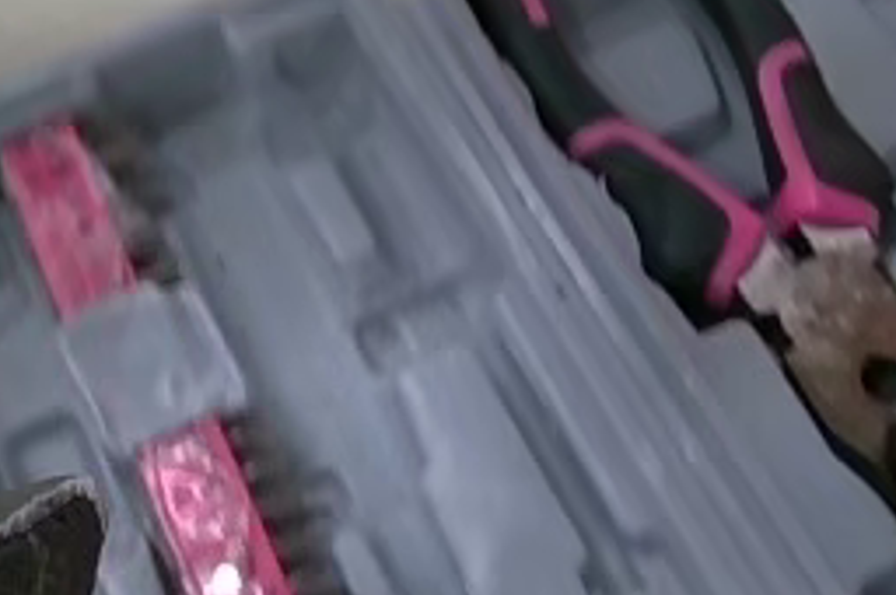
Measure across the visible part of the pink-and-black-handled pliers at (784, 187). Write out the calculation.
Actual size ≈ 4.7 cm
Endpoints: (653, 272), (859, 140)
Size in the image = sqrt((859 - 653)^2 + (272 - 140)^2) = 245 px
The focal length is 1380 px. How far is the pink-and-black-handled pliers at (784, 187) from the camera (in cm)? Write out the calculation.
Distance = focal length * actual size / size in the image = 1380 * 4.7 / 245 = 26.5 cm
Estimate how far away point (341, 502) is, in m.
0.240
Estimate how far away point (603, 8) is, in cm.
28.9
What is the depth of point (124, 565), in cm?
23.4
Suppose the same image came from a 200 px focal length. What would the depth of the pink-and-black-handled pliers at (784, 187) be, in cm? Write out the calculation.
Distance = focal length * actual size / size in the image = 200 * 4.7 / 245 = 3.8 cm
